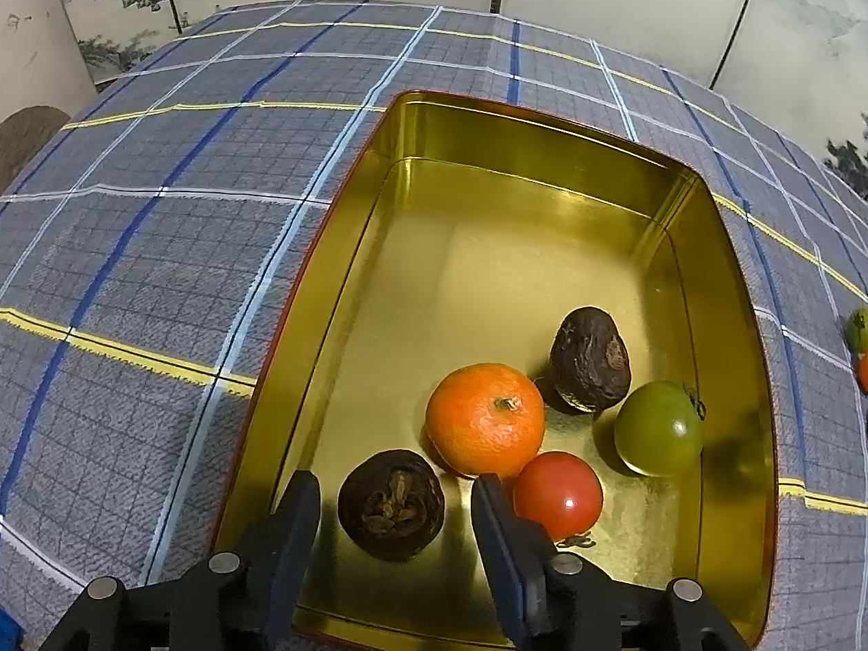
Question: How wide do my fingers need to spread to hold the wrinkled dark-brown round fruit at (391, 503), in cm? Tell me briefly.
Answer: The wrinkled dark-brown round fruit at (391, 503) measures 3.4 centimetres across.

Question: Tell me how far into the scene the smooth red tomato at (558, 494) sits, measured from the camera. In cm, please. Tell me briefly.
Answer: The smooth red tomato at (558, 494) appears at a camera distance of 12.2 centimetres.

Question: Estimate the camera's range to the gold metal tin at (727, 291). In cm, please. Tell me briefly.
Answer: The estimated depth of the gold metal tin at (727, 291) from the camera is 14.6 centimetres.

